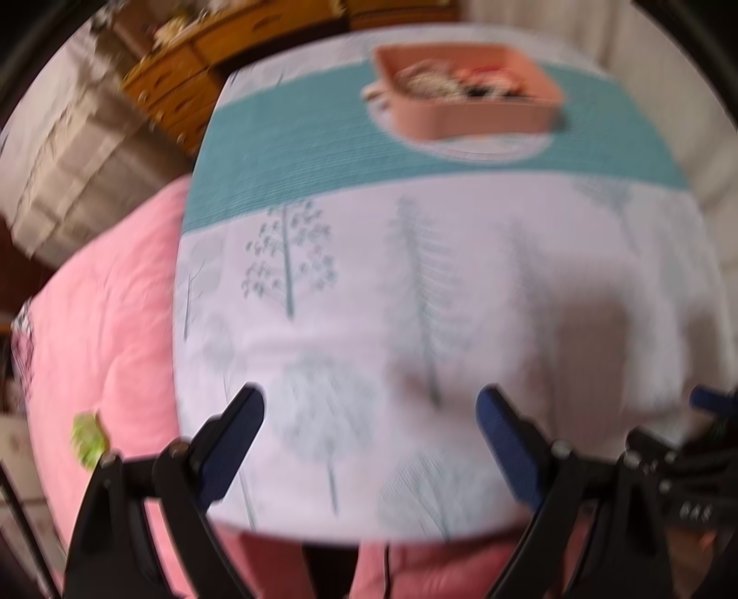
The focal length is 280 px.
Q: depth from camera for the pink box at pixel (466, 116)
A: 19.2 centimeters
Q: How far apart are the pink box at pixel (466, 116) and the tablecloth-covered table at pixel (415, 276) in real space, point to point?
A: 15.3 centimeters
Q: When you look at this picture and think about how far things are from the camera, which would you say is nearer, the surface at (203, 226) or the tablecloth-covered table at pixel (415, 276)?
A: the tablecloth-covered table at pixel (415, 276)
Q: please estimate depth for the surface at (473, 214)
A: 20.4 centimeters
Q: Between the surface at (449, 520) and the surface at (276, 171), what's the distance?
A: 34.5 centimeters
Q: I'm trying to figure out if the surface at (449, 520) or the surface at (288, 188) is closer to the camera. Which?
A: the surface at (449, 520)
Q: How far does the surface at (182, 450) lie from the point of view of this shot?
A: 6.5 centimeters
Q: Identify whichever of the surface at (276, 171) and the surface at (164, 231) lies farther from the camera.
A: the surface at (164, 231)
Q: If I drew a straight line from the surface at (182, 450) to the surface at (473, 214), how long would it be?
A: 23.0 centimeters
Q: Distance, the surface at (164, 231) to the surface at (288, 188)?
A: 39.0 centimeters
